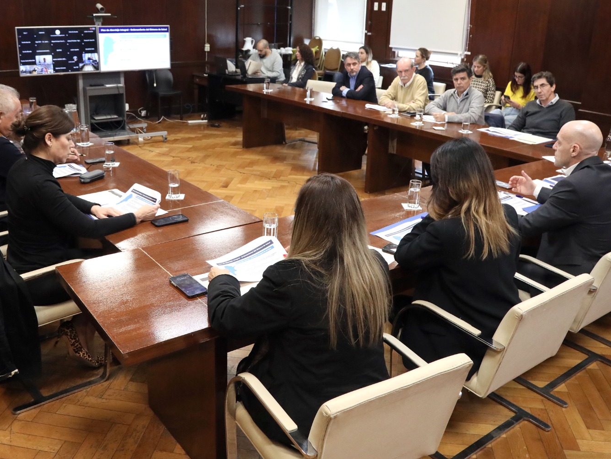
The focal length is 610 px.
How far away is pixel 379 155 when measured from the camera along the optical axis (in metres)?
5.84

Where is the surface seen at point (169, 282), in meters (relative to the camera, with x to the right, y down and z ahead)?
(-0.50, 0.19, 2.24)

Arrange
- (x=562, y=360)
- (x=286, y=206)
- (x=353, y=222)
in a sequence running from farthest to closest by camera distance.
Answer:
(x=286, y=206)
(x=562, y=360)
(x=353, y=222)

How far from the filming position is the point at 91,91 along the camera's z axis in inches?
286

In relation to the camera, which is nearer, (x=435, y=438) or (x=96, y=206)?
(x=435, y=438)

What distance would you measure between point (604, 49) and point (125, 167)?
4.92 meters

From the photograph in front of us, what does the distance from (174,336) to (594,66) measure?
5827 mm

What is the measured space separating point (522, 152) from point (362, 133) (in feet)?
7.81

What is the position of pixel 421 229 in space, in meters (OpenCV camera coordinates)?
(0.45, 0.00, 2.40)

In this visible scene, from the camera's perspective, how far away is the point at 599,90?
6252mm

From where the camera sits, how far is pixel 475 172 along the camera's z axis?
2.29 metres

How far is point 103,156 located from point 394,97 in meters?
3.63

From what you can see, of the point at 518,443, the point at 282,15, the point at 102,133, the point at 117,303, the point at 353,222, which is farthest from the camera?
the point at 282,15

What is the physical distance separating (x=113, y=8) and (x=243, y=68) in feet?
6.30

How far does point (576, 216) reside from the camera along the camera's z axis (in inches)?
115

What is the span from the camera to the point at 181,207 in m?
3.09

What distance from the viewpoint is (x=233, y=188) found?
5824mm

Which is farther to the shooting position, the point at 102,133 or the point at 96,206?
the point at 102,133

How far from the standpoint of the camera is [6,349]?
242cm

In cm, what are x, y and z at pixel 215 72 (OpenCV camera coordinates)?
(-139, -242, 941)

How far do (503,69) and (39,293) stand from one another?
7.08 meters

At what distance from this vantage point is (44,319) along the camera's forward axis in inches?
102
